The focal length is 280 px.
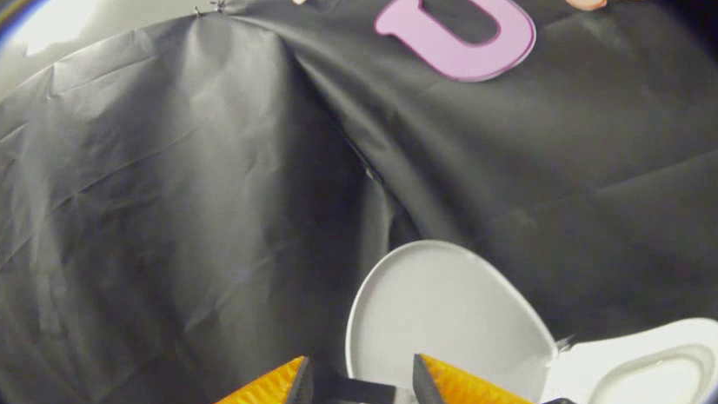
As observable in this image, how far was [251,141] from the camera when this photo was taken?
0.489m

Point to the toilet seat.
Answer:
(648,372)

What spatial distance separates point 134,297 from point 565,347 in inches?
32.86

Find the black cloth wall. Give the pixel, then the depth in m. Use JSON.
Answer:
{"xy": [148, 220], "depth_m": 0.378}

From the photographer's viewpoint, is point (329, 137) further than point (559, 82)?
Yes

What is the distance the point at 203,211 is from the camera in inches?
16.43

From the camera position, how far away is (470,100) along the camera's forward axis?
481 millimetres

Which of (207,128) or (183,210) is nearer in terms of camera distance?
(183,210)

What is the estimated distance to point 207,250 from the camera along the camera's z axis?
0.396m

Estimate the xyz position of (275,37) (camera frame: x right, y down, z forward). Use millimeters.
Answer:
(-229, -536, 623)

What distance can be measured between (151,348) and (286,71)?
2.283 feet

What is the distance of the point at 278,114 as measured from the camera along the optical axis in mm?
527

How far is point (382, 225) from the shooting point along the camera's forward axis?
0.532 meters

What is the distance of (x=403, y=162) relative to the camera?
572mm

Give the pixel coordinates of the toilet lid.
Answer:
(448, 320)

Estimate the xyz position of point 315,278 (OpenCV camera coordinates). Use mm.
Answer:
(-73, 142, 439)

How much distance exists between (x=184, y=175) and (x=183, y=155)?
1.87 inches

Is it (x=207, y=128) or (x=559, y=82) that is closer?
(x=559, y=82)

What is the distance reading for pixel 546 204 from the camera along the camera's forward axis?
452 mm

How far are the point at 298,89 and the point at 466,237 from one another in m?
0.515
